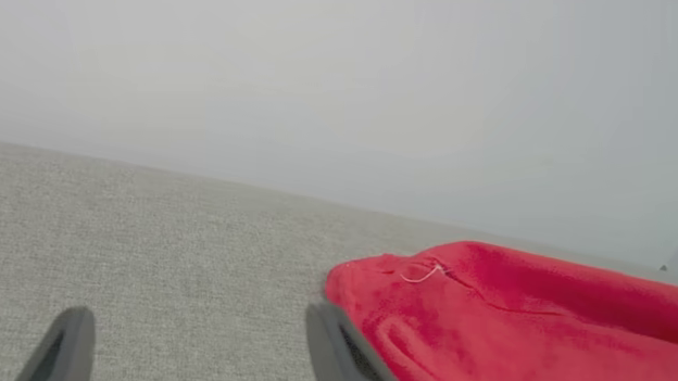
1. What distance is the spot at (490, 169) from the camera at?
24.6 inches
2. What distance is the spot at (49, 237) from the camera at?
10.2 inches
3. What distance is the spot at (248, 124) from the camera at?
20.2 inches
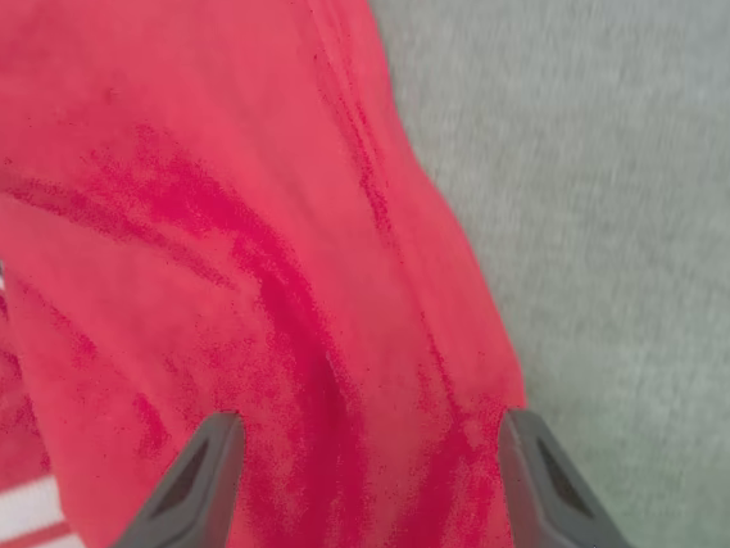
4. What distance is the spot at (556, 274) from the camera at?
6.3 inches
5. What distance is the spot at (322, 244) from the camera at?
6.5 inches
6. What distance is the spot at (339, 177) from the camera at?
6.8 inches
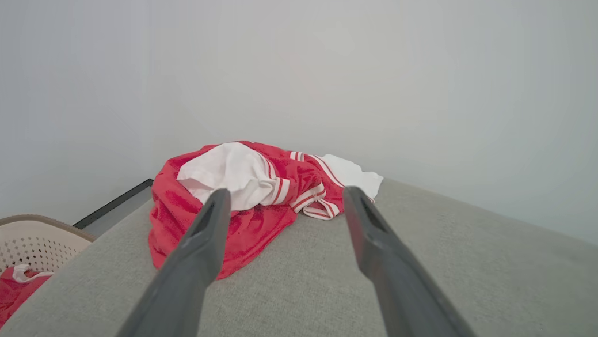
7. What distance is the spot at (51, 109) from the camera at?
22.2 inches
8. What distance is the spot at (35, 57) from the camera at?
19.9 inches
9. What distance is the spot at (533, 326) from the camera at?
10.3 inches
